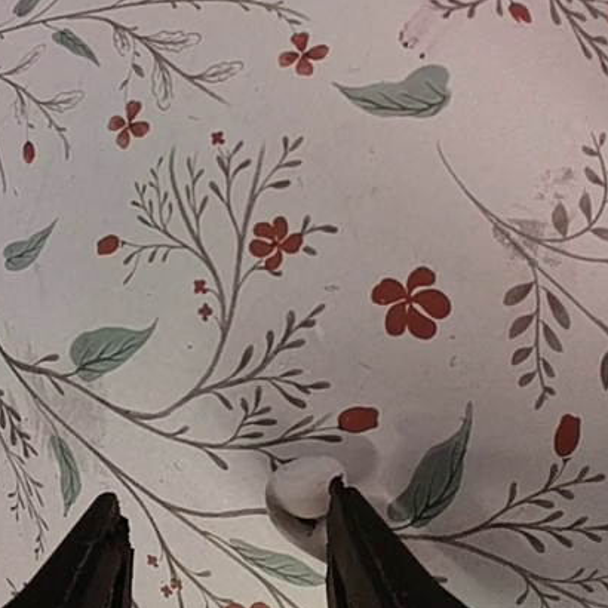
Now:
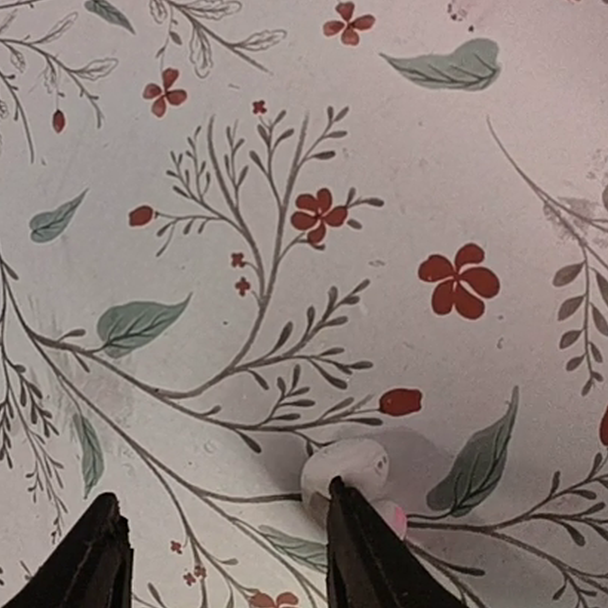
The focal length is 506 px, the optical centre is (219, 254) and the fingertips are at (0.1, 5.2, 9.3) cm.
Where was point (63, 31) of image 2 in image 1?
[31, 63]
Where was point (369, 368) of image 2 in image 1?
[327, 388]
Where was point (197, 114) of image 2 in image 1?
[160, 146]
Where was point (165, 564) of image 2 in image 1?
[143, 577]
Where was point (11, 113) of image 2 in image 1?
out of view
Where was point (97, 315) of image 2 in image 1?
[69, 340]
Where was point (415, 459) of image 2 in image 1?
[374, 473]
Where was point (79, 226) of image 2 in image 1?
[50, 254]
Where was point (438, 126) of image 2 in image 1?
[389, 153]
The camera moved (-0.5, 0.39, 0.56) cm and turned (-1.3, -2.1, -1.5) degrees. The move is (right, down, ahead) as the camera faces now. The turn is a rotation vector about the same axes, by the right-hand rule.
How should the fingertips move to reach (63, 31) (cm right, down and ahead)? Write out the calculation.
Same point in image 1: (31, 63)
Lens distortion: too large to triangulate
Depth ≈ 16.2 cm
Right of the camera ≈ -5.6 cm
Down from the camera ≈ -7.9 cm
Offset = (right, down, depth) − fingertips = (-5.6, -7.9, 16.2) − (0.1, 5.2, 9.3) = (-5.7, -13.1, 6.9) cm
Between the fingers? no
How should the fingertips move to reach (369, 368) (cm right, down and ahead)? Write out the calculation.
Same point in image 1: (327, 388)
Lens distortion: too large to triangulate
Depth ≈ 10.7 cm
Right of the camera ≈ 3.3 cm
Down from the camera ≈ 2.5 cm
Offset = (right, down, depth) − fingertips = (3.3, 2.5, 10.7) − (0.1, 5.2, 9.3) = (3.2, -2.7, 1.4) cm
Between the fingers? no
